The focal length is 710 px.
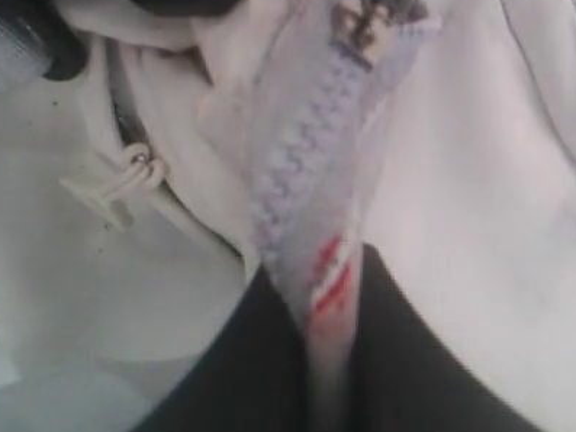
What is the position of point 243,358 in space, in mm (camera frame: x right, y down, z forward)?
(-5, 17, 87)

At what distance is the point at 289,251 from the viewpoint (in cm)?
10.4

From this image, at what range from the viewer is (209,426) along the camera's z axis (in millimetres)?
74

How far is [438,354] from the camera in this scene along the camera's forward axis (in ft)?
0.287

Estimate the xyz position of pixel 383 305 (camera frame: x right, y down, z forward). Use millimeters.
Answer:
(13, 12, 98)

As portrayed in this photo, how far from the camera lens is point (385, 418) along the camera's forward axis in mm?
74

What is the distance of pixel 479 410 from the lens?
7.4 centimetres

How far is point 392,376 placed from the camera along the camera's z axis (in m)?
0.082

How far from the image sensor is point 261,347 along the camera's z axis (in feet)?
0.292

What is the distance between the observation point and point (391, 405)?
0.076 meters

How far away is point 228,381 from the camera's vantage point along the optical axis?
3.23 inches
